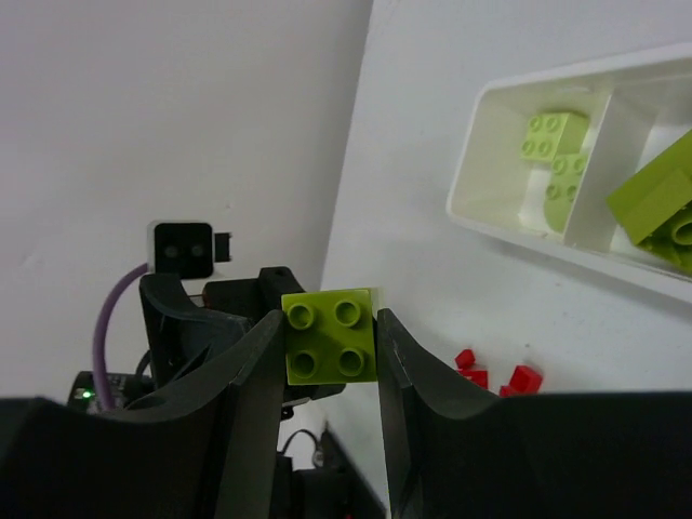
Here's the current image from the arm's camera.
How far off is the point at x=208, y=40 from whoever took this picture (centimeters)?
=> 67.5 cm
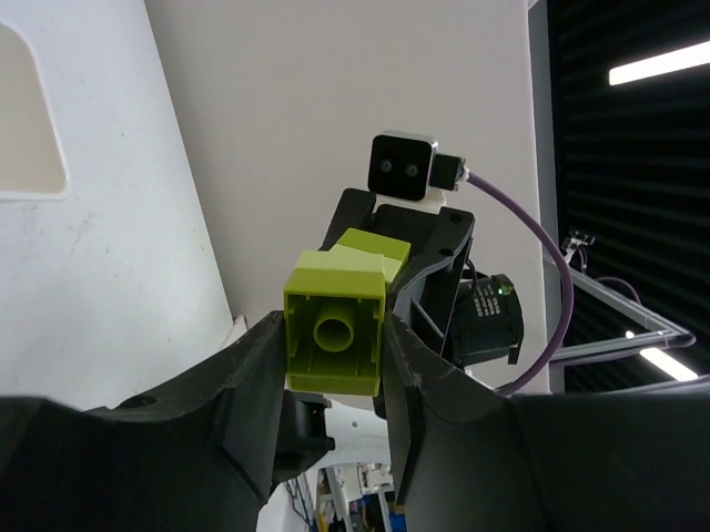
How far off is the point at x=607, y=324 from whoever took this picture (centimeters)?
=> 342.6 cm
